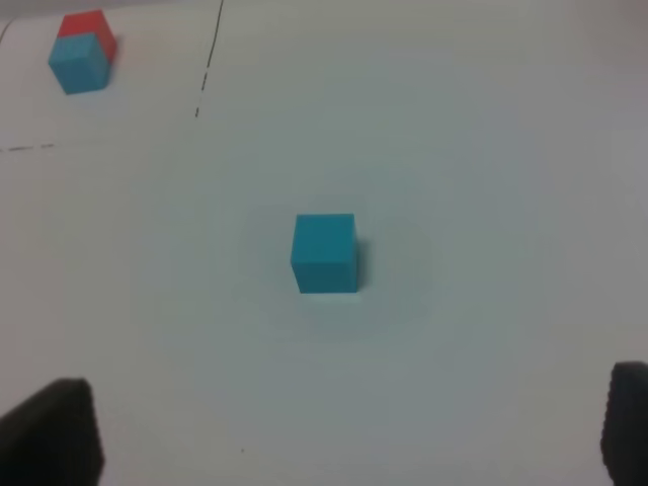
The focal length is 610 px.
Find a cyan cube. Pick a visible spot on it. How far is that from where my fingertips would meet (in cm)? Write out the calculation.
Where the fingertips would meet: pixel (338, 397), depth ≈ 12.0 cm
Cyan cube: pixel (325, 252), depth ≈ 40.5 cm
Forward = object depth - fingertip depth = 40.5 - 12.0 = 28.5 cm
Right of the fingertips ≈ -0.3 cm
Down from the fingertips ≈ -2.4 cm
Straight-line distance = √(forward² + right² + down²) = √(28.5² + (-0.3)² + (-2.4)²) = 28.6 cm
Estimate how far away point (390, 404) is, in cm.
38.4
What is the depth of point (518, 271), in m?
0.433
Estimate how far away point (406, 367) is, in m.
0.398
